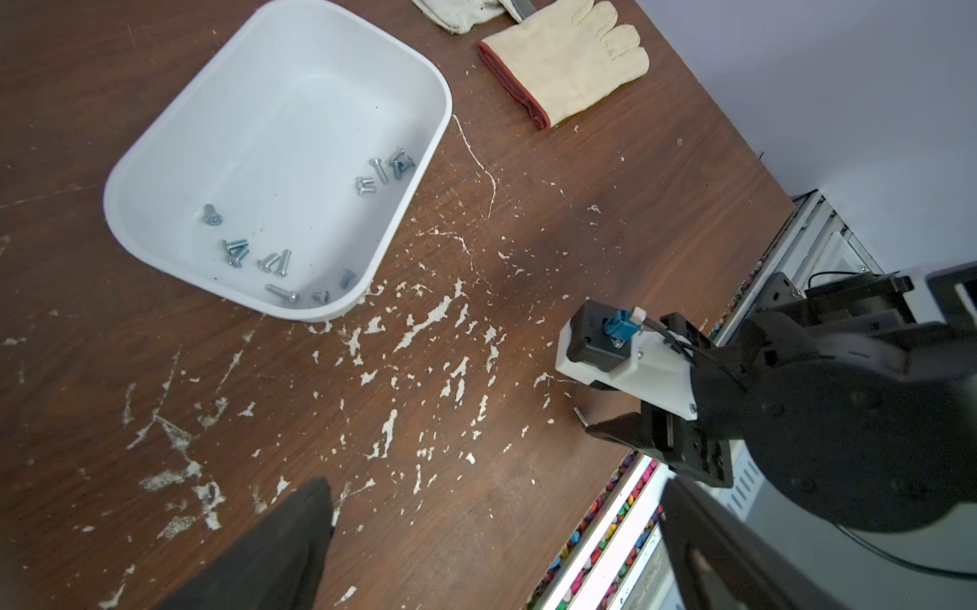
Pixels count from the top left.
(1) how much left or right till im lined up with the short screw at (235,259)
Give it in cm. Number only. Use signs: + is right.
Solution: -20.1
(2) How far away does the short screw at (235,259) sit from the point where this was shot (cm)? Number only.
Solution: 26.8
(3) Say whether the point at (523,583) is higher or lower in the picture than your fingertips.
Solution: lower
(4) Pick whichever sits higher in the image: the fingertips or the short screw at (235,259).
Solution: the short screw at (235,259)
